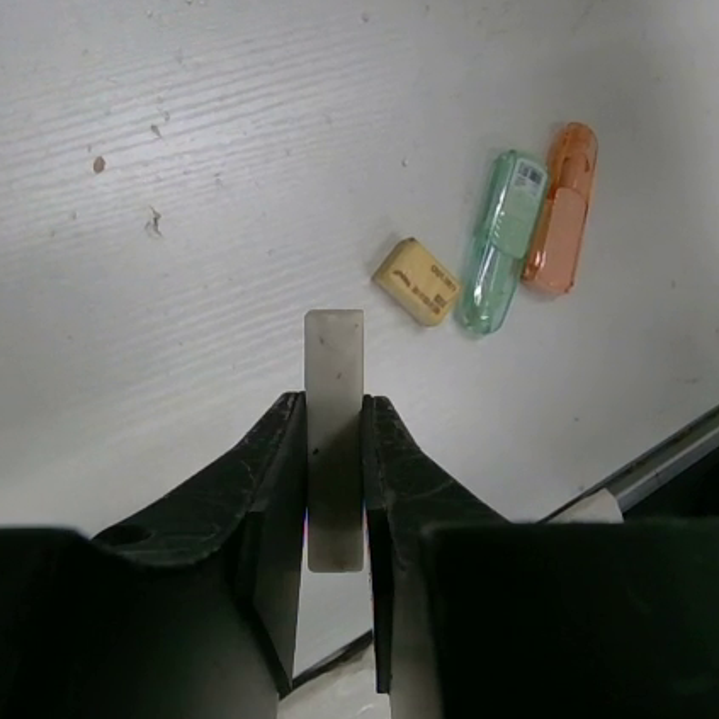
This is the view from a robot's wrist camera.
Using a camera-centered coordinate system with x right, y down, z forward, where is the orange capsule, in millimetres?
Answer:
(93, -48, 307)
